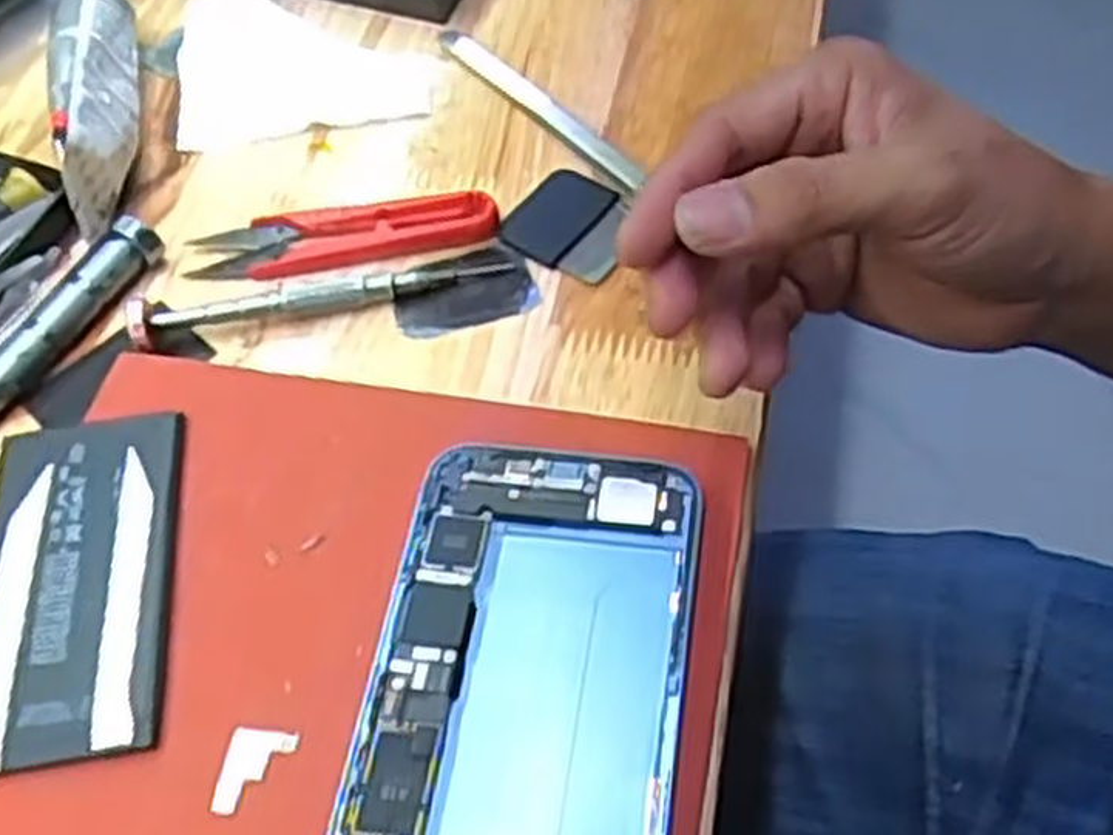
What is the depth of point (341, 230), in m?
0.398
